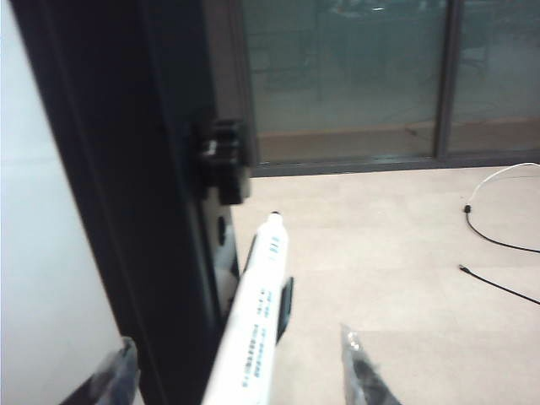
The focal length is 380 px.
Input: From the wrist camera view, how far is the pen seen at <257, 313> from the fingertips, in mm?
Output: That's about 17 mm.
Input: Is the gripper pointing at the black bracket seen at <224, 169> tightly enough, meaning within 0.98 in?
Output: No
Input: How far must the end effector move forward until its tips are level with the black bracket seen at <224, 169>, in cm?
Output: Something like 1.7 cm.
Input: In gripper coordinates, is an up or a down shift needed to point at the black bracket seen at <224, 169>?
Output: Shift up.
